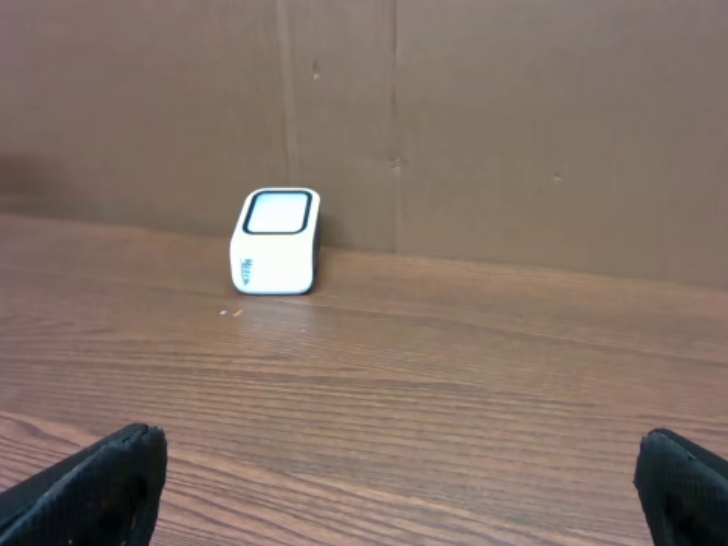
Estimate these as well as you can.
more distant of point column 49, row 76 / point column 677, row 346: Point column 49, row 76
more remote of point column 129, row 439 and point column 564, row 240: Point column 564, row 240
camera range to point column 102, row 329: 505 mm
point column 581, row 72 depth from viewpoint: 497 mm
